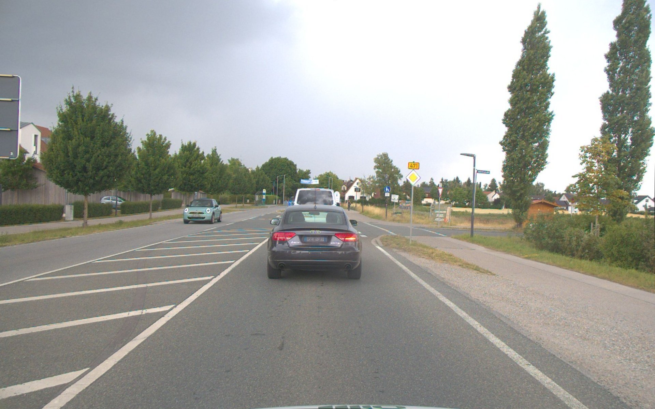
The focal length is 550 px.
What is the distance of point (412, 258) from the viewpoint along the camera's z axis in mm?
15363

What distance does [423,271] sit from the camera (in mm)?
12116

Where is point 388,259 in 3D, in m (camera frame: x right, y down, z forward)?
(1.45, 1.46, 14.36)

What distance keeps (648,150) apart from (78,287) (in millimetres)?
39855

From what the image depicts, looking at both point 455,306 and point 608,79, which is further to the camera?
point 608,79

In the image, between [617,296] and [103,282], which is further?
[617,296]

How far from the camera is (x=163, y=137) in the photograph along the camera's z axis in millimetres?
44881

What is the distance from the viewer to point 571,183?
25721 mm

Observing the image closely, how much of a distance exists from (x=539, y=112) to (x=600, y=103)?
213 inches

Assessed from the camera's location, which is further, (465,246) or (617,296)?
(465,246)

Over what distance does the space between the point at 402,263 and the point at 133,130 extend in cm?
2484

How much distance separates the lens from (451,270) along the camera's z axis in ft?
42.8

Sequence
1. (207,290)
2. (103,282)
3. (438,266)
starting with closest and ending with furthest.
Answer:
(207,290), (103,282), (438,266)

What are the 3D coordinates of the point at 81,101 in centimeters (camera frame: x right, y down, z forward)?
(-1451, -549, 3171)

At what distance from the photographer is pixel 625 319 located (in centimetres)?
834

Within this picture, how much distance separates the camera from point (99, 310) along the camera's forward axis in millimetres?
7474

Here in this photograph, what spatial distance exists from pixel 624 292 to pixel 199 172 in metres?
48.4

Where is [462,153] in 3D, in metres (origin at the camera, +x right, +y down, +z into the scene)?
(6.31, -2.21, 26.91)

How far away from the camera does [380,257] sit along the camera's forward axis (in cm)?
1481

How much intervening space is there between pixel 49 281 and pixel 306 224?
15.8 feet

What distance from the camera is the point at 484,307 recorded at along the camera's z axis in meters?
8.05

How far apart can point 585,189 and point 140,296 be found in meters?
21.2

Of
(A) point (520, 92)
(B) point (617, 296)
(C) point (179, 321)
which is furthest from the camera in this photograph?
(A) point (520, 92)
